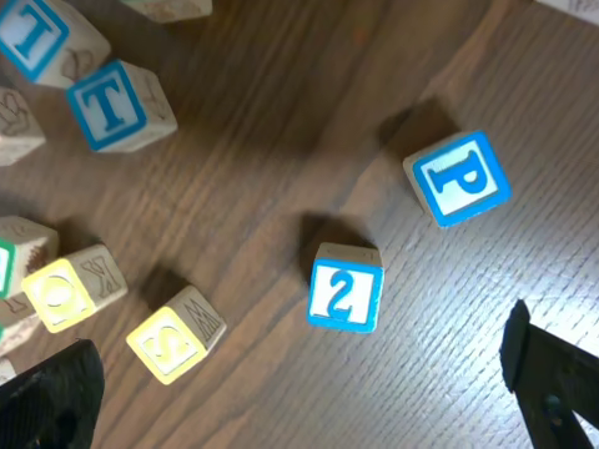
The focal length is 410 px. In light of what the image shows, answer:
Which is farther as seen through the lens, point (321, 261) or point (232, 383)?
point (232, 383)

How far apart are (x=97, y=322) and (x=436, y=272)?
0.605 ft

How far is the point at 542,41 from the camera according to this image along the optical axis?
0.564 ft

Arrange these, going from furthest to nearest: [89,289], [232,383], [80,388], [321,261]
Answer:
1. [232,383]
2. [89,289]
3. [321,261]
4. [80,388]

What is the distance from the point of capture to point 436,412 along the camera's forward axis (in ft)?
0.682

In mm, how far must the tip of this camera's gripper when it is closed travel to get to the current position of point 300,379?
130

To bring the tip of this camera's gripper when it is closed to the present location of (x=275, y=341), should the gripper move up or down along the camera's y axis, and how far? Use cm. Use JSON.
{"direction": "down", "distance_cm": 2.7}

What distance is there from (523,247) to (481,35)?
97 mm

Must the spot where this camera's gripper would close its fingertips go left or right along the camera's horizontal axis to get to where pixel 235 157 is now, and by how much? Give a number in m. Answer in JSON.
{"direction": "left", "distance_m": 0.031}

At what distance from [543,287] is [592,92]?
0.089 metres

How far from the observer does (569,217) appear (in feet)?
0.600

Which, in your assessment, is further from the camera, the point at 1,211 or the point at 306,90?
the point at 1,211

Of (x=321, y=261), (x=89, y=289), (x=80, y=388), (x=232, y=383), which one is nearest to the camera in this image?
(x=80, y=388)

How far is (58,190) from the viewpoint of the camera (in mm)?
215

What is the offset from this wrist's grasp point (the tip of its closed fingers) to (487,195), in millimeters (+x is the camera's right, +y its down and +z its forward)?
(74, -46, 62)

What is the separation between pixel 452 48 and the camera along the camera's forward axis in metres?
0.177

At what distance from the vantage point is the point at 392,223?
0.194 m

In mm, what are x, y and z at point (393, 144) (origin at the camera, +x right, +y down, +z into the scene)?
(44, -37, 188)

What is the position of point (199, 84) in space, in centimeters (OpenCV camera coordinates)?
(-4.9, -6.8, 19.5)

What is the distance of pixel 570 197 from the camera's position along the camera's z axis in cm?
18.1

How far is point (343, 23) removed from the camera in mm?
181

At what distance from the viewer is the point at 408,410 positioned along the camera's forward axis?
0.210 meters

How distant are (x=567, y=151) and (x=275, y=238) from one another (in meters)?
0.139

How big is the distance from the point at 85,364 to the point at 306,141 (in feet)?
0.450

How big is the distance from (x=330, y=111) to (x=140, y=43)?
0.324 feet

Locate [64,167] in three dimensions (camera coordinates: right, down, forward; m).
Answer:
(-0.125, -0.030, 0.212)

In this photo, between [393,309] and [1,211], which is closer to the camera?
[393,309]
